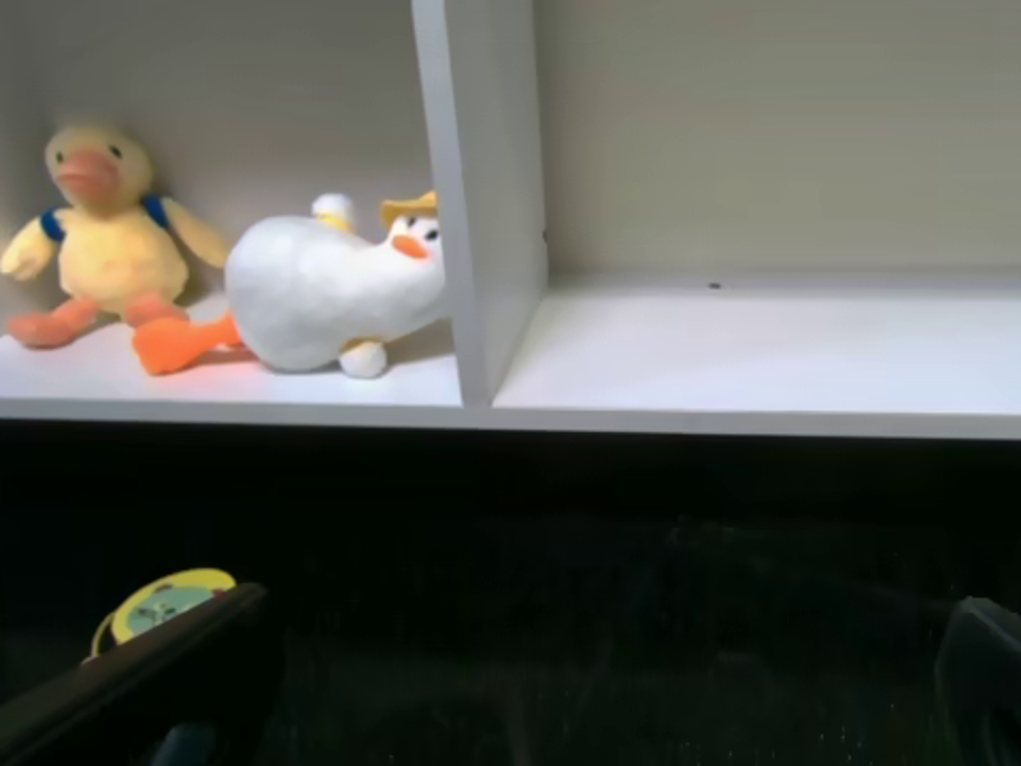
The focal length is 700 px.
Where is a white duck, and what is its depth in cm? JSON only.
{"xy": [332, 294], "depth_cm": 33.4}
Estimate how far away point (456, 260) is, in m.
0.290
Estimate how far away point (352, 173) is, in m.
0.447
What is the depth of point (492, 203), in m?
0.321
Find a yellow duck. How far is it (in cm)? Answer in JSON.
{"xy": [126, 273], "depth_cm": 40.2}
